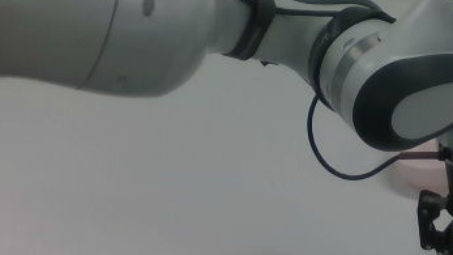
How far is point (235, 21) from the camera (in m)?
0.675
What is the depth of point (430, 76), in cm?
64.1
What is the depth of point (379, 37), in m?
0.666
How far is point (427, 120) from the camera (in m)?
0.652
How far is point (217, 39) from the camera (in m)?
0.668
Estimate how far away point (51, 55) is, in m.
0.507
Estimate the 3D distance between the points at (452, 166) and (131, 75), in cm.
34.7
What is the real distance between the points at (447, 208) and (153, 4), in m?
0.408
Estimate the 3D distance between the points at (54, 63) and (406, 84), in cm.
26.8
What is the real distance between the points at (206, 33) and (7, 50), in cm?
13.4
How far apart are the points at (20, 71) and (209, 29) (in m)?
0.130
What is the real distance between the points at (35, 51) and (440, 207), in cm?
45.2
